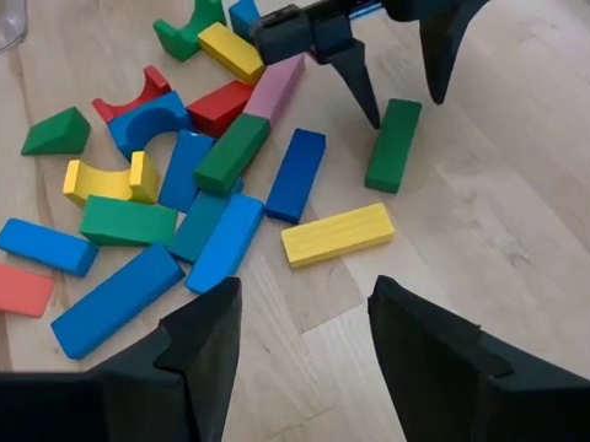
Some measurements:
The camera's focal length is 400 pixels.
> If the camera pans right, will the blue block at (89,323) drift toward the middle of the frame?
no
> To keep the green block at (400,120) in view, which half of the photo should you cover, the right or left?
left
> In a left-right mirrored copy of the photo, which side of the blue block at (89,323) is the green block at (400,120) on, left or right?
left
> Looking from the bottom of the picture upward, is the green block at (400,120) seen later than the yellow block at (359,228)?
yes
